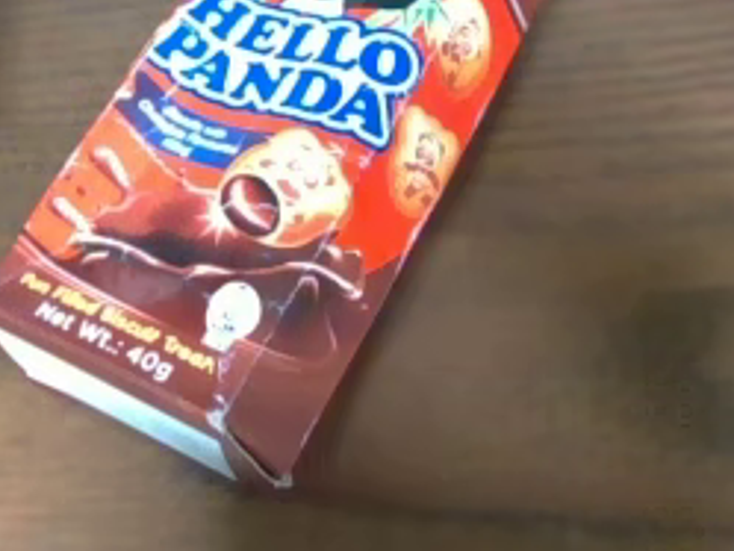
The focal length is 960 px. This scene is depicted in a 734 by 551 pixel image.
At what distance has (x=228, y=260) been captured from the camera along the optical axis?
17.7cm

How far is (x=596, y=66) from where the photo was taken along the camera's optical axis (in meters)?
0.252

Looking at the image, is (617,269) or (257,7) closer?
(257,7)

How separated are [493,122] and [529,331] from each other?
56 millimetres

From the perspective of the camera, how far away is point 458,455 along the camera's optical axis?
0.681ft

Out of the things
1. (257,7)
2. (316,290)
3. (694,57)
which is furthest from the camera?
(694,57)

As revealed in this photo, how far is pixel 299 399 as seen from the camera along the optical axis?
0.177 meters

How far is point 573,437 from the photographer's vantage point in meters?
0.210

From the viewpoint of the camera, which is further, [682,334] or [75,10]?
[75,10]

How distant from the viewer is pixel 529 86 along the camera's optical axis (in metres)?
0.248

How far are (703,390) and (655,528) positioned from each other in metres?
0.033

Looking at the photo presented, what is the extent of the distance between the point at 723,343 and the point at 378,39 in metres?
0.101

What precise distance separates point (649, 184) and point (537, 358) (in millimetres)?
53

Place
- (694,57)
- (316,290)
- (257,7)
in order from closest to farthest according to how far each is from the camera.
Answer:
(316,290)
(257,7)
(694,57)

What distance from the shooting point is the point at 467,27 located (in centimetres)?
20.5

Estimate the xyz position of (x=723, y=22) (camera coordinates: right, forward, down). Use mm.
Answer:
(89, 259, -64)

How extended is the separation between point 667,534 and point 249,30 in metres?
0.136

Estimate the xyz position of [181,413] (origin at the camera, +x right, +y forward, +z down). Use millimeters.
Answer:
(-34, 169, 25)

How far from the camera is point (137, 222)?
0.598 ft

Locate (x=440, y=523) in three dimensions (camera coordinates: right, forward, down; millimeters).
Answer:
(15, 201, 52)

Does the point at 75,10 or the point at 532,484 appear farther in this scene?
the point at 75,10

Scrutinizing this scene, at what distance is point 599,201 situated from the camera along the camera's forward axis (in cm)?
23.5

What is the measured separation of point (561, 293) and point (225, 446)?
3.57 inches
